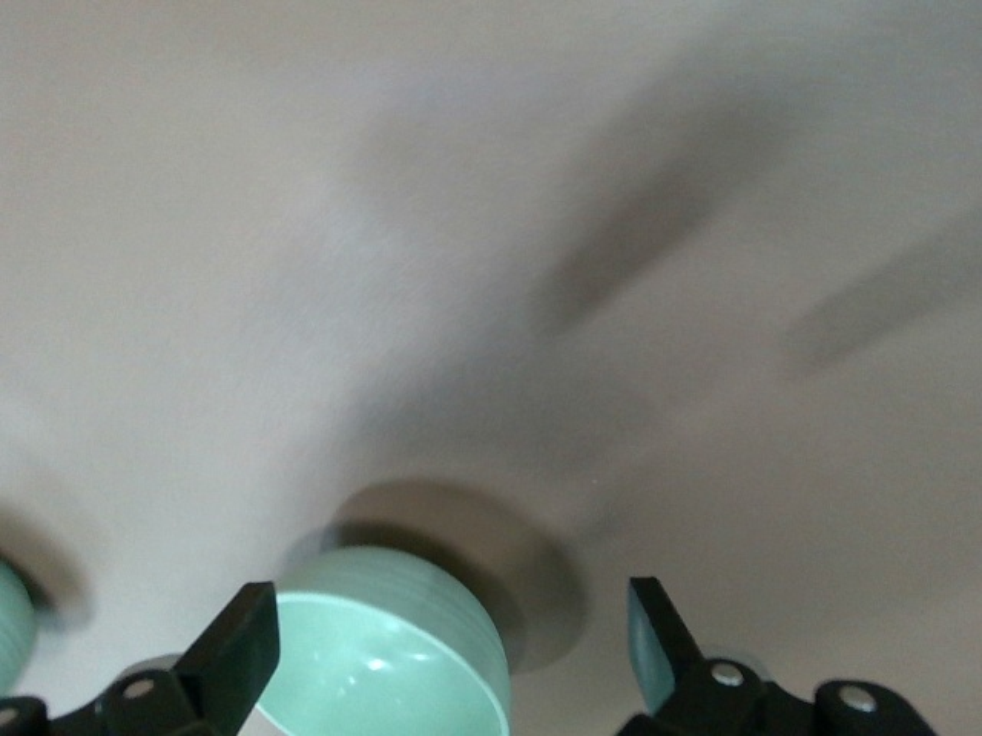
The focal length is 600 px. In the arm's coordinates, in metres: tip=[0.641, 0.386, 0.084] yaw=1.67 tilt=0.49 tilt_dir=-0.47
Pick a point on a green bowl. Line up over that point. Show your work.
Green bowl: pixel (390, 650)
Where the gripper would land: (525, 414)
Error right in the picture ≈ -0.063 m
Error up in the picture ≈ -0.142 m
Picture right, in the arm's axes = (cos(yaw), sin(yaw)) = (cos(1.67), sin(1.67)) = (-0.099, 0.995)
Picture up, in the arm's axes = (-sin(yaw), cos(yaw)) = (-0.995, -0.099)
Move = error right × picture right + error up × picture up = -0.063 × (-0.099, 0.995) + (-0.142) × (-0.995, -0.099) = (0.148, -0.049) m
Target = tip + move = (0.641, 0.386) + (0.148, -0.049) = (0.789, 0.337) m
Length of the move = √(0.148² + (-0.049)²) = 0.156 m
Already lined up (within 0.02 m)? 0.156 ≥ 0.02, so no
